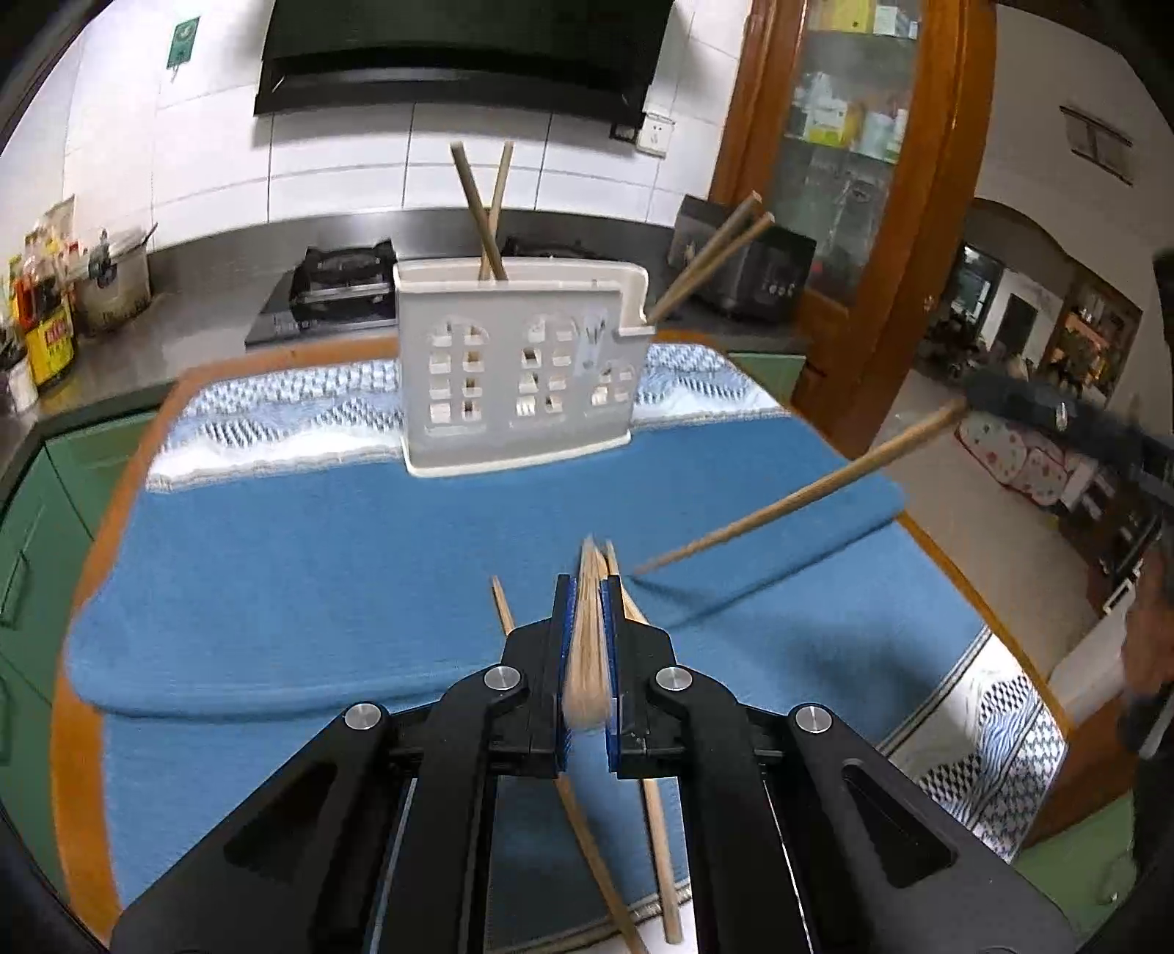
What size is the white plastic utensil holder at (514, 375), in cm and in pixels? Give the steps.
True size ≈ 15.9 cm
Edges: (521, 257), (533, 463)
Size in pixels = √((533 − 521)² + (463 − 257)²) = 206 px
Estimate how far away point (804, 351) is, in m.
0.93
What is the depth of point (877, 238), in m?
0.74
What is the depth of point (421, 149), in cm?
76.8
